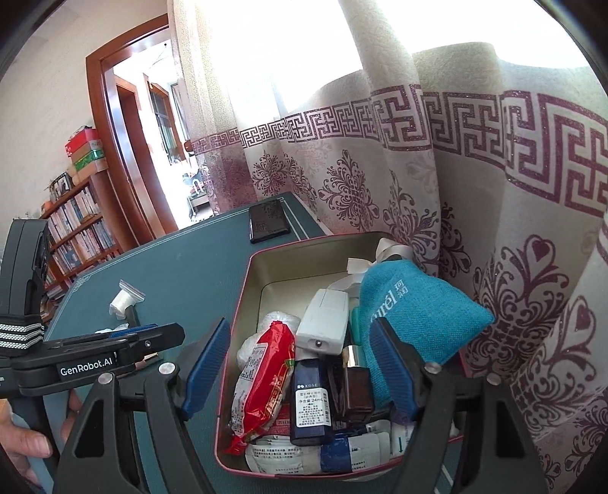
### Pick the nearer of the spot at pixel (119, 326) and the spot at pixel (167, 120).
spot at pixel (119, 326)

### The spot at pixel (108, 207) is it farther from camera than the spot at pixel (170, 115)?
no

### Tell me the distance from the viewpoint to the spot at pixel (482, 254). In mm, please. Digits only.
143

